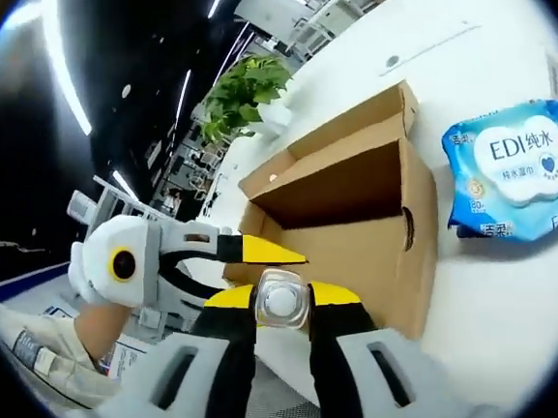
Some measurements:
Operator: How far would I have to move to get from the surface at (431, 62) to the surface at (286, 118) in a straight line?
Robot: 52.4 centimetres
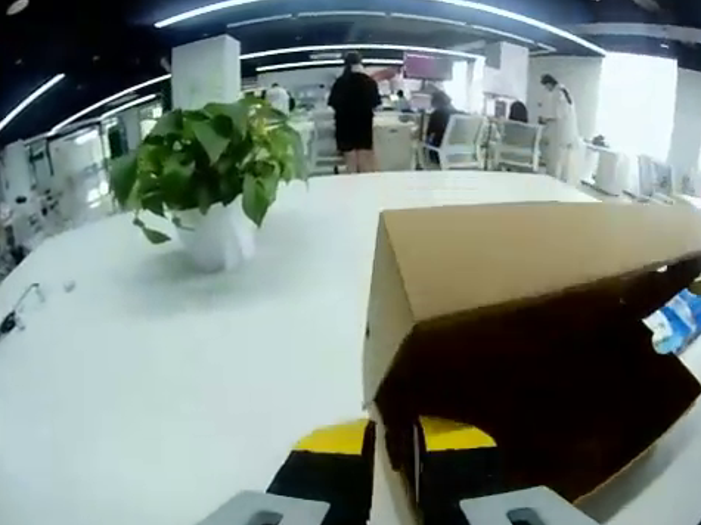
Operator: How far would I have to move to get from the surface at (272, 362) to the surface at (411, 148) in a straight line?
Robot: 299.1 centimetres
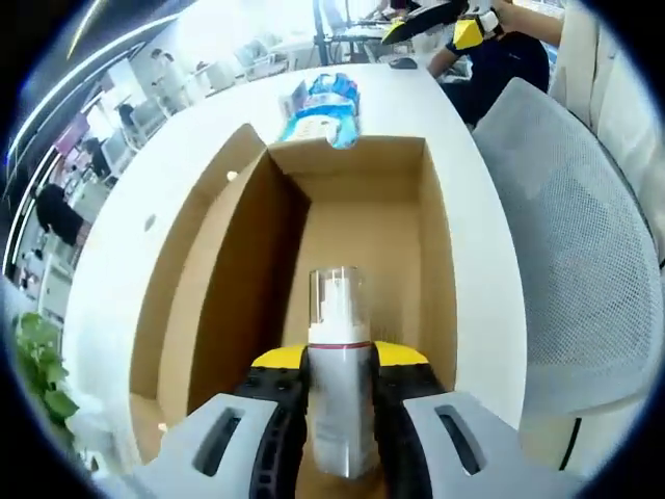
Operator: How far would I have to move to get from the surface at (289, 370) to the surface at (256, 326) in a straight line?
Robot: 10.8 centimetres
